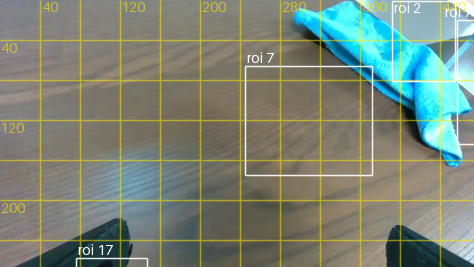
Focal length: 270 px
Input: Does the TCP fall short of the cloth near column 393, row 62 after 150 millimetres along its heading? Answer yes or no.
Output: yes
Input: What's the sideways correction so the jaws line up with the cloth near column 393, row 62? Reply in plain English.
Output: It comes to 194 millimetres to the right.
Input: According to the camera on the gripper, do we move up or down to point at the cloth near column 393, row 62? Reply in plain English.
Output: Needs to go up.
